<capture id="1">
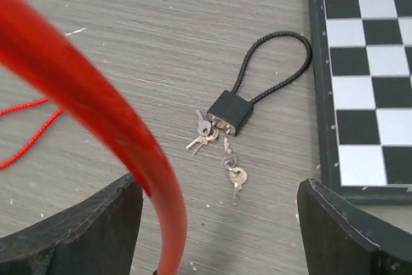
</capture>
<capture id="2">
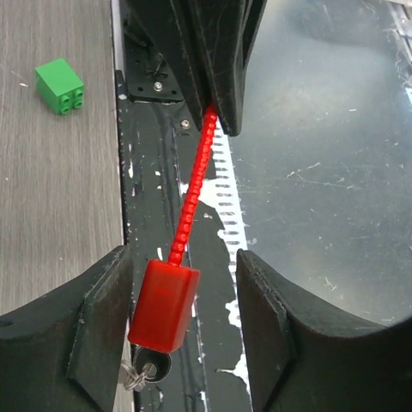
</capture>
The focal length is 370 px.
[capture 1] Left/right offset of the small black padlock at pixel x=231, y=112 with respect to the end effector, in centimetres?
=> right by 0.7
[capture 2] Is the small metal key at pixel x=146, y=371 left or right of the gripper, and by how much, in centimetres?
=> left by 1.2
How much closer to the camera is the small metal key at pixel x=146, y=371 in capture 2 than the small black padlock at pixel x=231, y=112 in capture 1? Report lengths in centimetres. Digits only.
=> 20.4
